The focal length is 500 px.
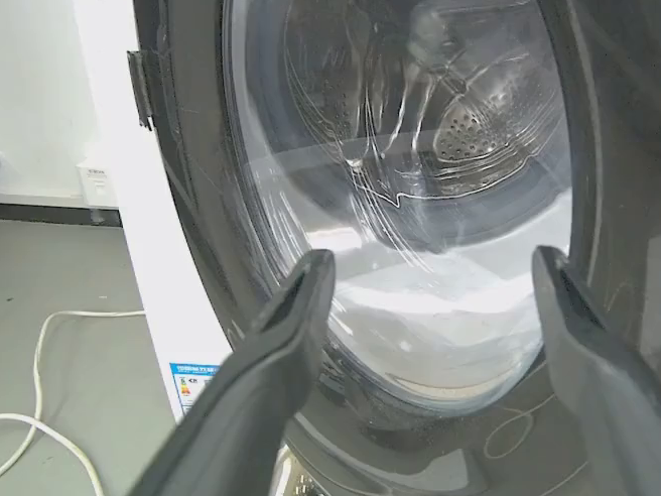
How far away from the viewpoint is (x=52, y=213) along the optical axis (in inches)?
49.88

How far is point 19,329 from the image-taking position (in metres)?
0.96

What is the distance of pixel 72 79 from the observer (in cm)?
108.3

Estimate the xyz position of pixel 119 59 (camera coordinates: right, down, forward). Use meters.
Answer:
(-0.173, -0.157, 0.451)

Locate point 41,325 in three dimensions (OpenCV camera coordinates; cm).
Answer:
(-48.2, 13.1, 95.9)

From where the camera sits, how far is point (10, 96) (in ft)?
3.71

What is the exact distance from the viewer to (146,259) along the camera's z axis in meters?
0.56

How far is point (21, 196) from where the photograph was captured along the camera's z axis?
1.26 metres

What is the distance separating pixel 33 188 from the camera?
1244mm

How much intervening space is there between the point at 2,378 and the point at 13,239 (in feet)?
1.57

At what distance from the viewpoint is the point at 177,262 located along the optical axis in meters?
0.55

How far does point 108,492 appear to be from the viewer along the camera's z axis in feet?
2.17

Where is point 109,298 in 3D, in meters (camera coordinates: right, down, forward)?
(-0.395, 0.093, 1.009)
